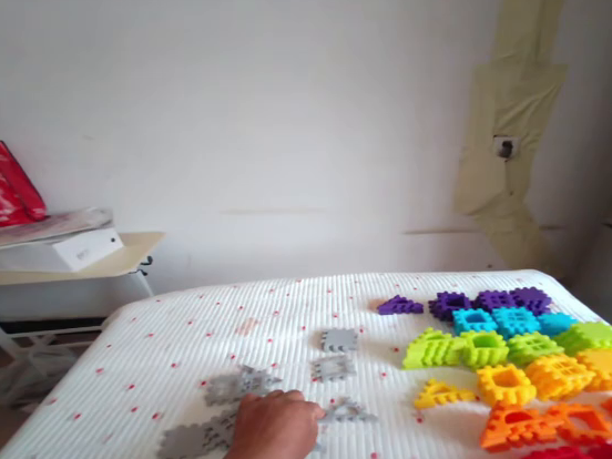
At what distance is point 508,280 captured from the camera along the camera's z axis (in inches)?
24.95

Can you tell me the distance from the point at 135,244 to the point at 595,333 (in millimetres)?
1322

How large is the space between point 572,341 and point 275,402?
1.290ft

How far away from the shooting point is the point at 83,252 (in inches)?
44.15

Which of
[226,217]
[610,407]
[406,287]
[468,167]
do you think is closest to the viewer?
[610,407]

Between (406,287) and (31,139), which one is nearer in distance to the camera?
(406,287)

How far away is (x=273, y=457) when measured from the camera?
0.263m

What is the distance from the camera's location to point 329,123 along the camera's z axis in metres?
1.347

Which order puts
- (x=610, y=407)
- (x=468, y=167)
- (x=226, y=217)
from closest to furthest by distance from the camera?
(x=610, y=407), (x=468, y=167), (x=226, y=217)

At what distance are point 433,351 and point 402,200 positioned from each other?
3.232 feet

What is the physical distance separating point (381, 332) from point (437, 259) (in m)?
0.922

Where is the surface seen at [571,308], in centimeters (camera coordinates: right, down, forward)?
(46.0, 17.6, 52.9)

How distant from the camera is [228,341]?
21.23 inches

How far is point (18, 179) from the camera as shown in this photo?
50.97 inches

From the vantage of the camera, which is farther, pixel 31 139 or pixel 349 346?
pixel 31 139

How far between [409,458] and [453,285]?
421mm

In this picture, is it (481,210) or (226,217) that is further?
(226,217)

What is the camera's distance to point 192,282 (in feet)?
4.997

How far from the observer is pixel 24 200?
129.2 centimetres

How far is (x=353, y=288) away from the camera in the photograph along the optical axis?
66.0 centimetres

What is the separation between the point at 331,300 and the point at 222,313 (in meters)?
0.195

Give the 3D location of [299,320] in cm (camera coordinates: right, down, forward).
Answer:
(-1.1, 20.3, 56.5)

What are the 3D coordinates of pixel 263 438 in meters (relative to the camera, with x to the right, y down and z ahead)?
(-0.041, 0.249, 0.281)
